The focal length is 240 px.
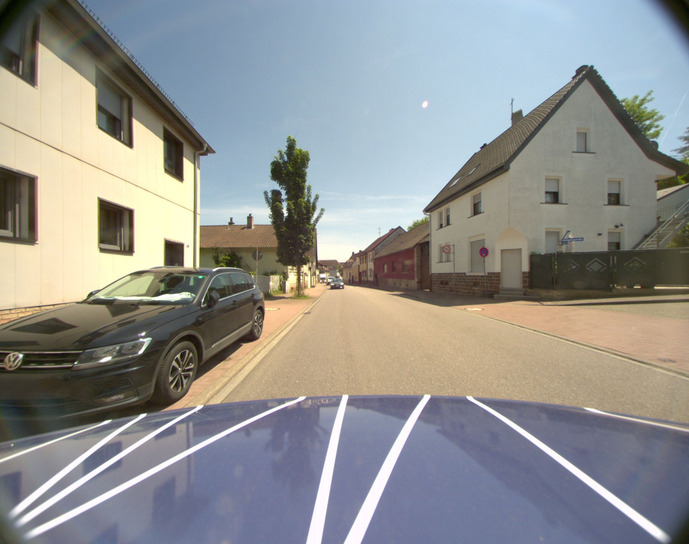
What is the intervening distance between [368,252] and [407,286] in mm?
19008

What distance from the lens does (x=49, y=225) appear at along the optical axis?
14.3 feet

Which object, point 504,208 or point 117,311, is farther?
point 504,208

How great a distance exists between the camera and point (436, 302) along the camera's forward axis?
575 inches

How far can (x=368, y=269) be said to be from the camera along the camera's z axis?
47.2 meters

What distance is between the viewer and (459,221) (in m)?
17.0

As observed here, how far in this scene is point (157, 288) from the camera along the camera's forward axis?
4490 mm

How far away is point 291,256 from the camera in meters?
14.6

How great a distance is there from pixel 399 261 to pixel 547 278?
1835 cm

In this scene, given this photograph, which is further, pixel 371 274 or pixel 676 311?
pixel 371 274

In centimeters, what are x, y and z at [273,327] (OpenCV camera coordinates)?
(-223, 164, 751)

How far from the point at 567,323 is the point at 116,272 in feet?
41.6

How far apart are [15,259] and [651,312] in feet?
54.2

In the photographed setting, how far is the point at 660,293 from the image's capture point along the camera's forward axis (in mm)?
9762

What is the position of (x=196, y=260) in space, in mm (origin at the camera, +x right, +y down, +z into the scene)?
(-5658, -541, 9164)

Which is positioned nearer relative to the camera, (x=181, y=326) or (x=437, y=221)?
(x=181, y=326)

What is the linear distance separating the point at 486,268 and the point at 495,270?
66 centimetres

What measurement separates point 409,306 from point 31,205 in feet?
42.1

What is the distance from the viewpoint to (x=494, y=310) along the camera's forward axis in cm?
1071

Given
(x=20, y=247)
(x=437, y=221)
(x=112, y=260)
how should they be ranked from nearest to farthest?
(x=20, y=247), (x=112, y=260), (x=437, y=221)

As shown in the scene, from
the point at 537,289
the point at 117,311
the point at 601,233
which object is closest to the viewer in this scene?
the point at 117,311

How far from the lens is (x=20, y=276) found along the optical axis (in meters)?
3.95

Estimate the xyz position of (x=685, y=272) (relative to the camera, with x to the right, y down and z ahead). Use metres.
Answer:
(13.25, -0.09, 9.44)
